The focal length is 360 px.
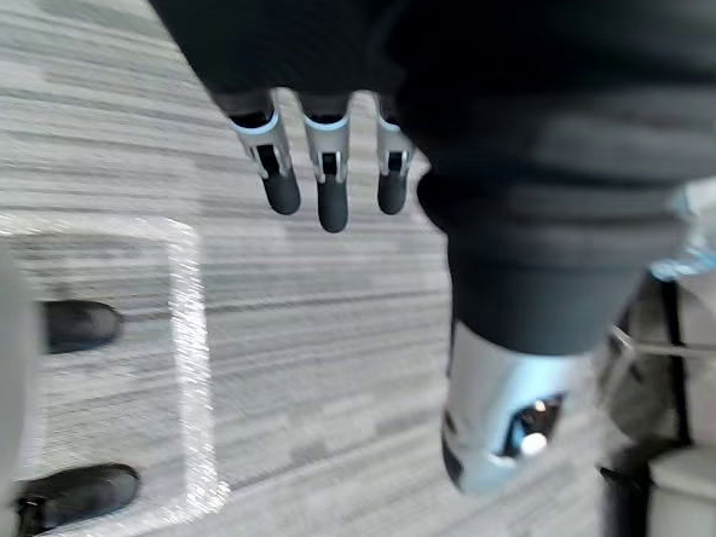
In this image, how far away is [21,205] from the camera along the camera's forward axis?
0.486 meters

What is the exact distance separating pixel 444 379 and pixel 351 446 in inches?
10.33

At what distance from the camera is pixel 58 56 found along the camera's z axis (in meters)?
0.525

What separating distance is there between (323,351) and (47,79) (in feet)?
1.827

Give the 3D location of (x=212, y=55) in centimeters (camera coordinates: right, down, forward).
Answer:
(-2.8, -4.1, 7.4)

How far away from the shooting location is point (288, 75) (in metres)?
0.076

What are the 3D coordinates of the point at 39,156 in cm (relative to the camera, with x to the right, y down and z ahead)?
(-41.7, -14.6, 50.1)

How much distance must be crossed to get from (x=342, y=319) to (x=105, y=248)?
382 millimetres

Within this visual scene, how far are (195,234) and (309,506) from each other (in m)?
0.490

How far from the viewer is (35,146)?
501 mm

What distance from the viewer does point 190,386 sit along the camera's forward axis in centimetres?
55.0

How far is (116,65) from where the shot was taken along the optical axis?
0.558 m

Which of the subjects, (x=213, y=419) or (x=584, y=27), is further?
(x=213, y=419)

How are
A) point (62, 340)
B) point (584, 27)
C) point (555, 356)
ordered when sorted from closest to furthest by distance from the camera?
point (584, 27)
point (555, 356)
point (62, 340)

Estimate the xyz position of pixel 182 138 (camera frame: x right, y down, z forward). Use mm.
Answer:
(-272, -201, 589)

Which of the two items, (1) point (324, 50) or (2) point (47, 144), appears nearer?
(1) point (324, 50)

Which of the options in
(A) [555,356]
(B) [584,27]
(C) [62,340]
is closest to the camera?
(B) [584,27]

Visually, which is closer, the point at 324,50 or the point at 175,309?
the point at 324,50

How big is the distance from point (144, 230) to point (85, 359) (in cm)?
19.1

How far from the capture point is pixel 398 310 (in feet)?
2.494

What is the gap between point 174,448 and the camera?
0.530 m

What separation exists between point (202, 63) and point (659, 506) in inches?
54.64

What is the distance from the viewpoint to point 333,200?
0.164 meters
